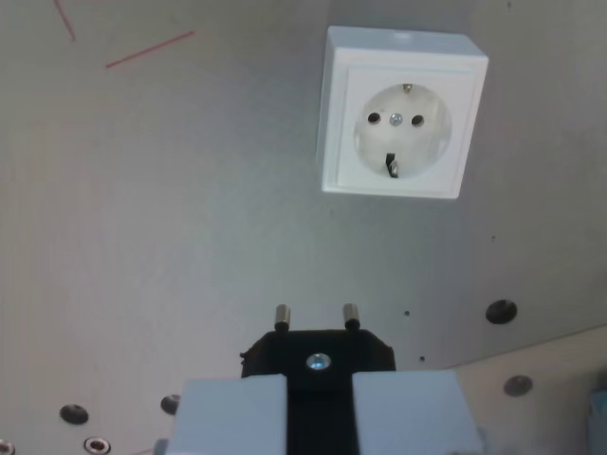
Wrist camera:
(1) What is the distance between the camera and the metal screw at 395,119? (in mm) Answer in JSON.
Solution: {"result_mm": 250}
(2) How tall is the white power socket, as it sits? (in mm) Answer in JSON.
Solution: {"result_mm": 52}
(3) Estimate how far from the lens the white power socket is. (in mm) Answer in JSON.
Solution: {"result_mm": 247}
